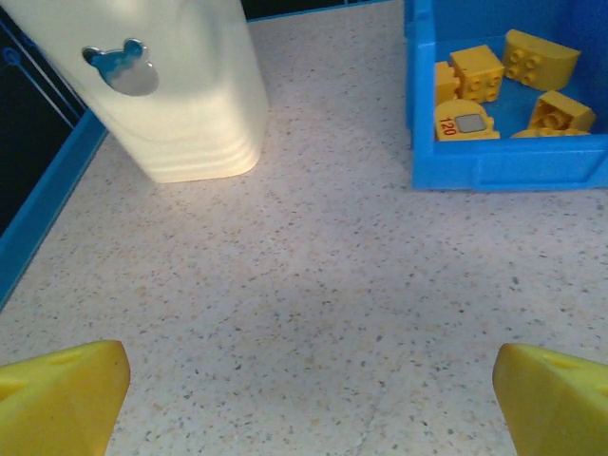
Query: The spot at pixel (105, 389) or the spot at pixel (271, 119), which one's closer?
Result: spot at pixel (105, 389)
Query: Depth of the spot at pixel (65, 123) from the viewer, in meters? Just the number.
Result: 0.453
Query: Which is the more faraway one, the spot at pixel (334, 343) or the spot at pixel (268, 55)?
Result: spot at pixel (268, 55)
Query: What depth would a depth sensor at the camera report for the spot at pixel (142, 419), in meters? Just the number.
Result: 0.230
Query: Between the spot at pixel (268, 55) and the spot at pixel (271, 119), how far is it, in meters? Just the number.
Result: 0.128
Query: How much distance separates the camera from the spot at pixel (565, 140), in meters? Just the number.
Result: 0.216
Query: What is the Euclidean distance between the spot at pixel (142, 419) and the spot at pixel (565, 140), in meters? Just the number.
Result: 0.309
